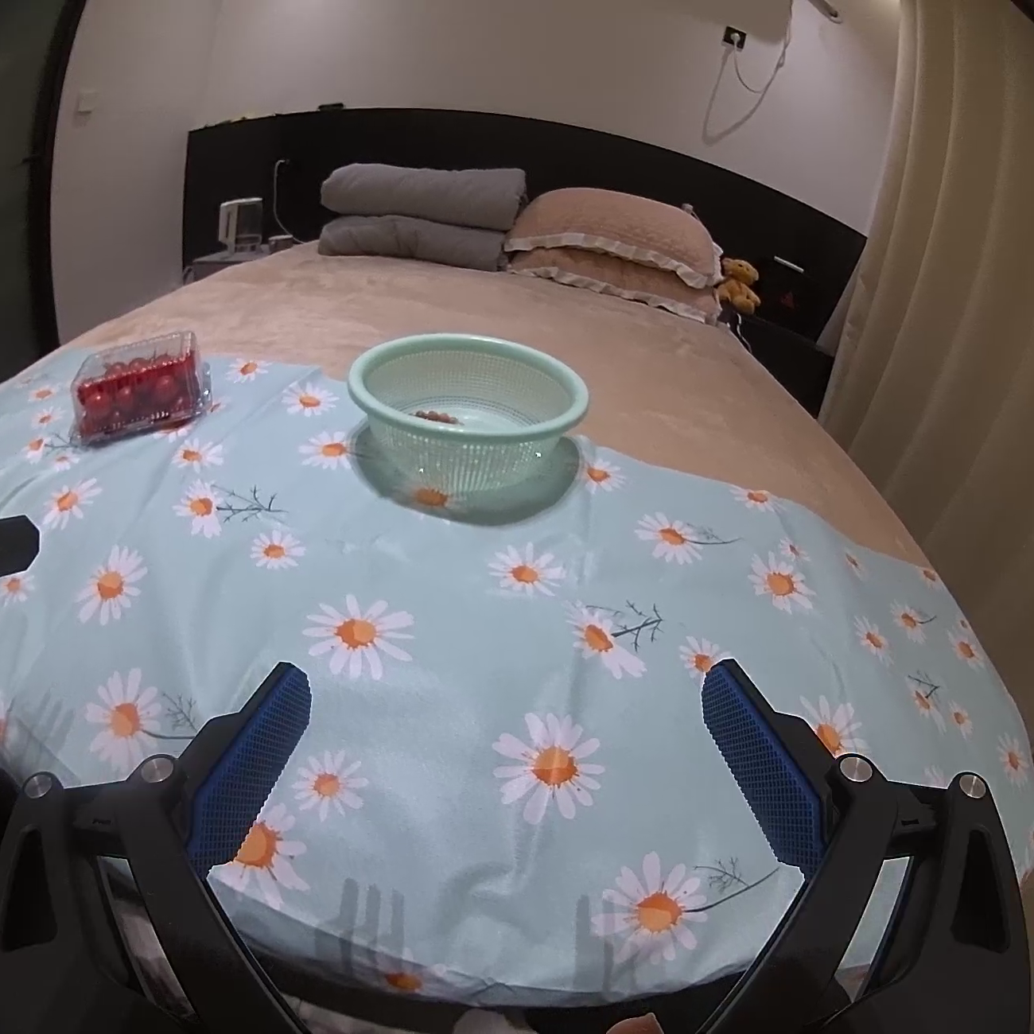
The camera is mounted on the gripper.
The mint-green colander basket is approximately 0.17 meters in width.
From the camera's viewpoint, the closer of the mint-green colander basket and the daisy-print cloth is the daisy-print cloth.
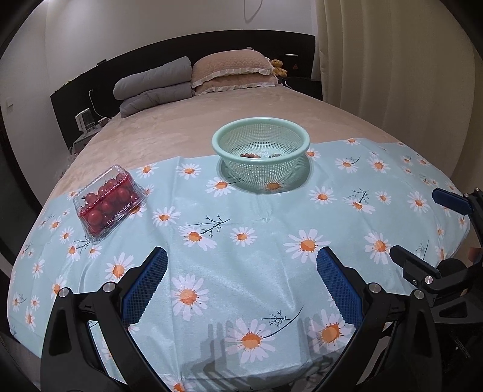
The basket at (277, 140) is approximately 0.17 meters in width.
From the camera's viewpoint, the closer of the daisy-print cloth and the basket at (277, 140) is the daisy-print cloth.
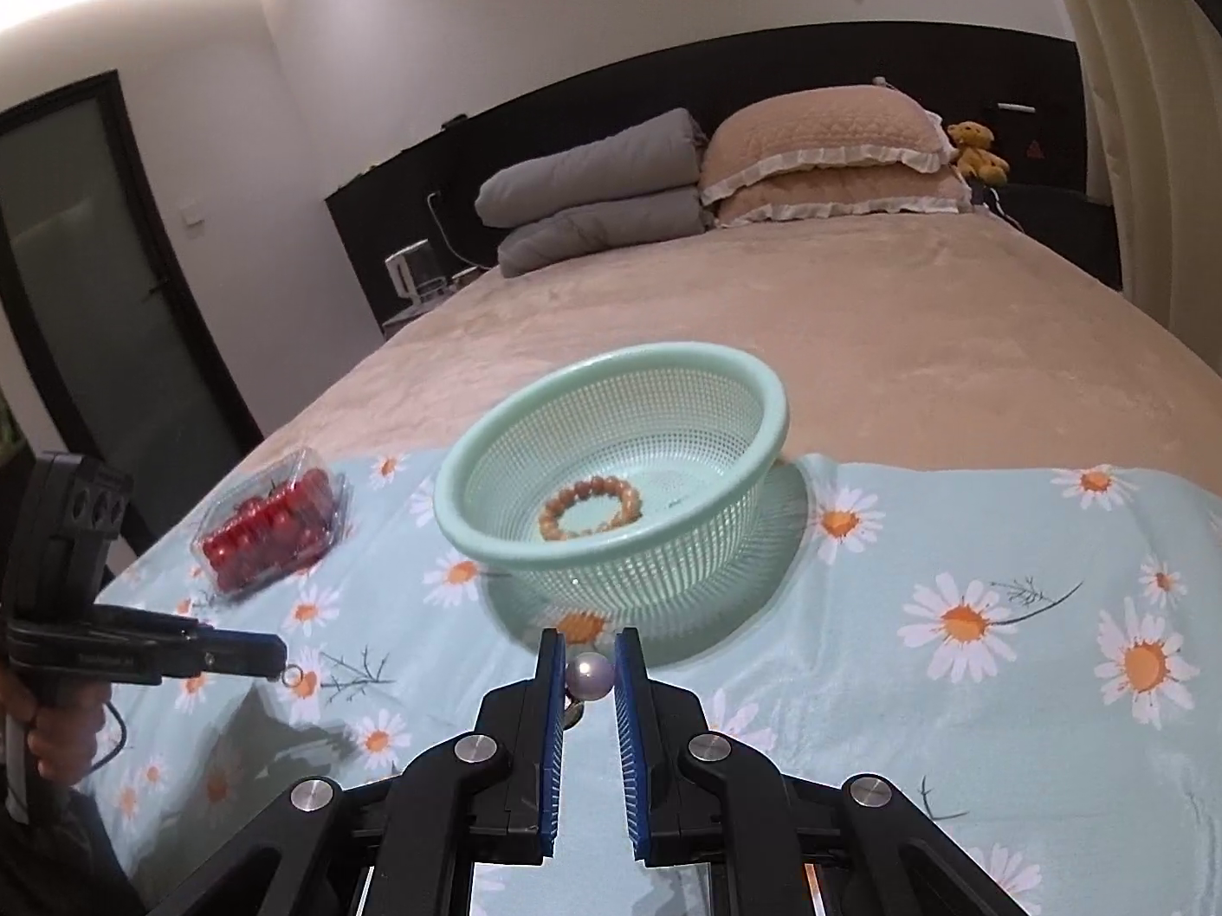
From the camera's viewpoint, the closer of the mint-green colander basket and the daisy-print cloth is the daisy-print cloth.
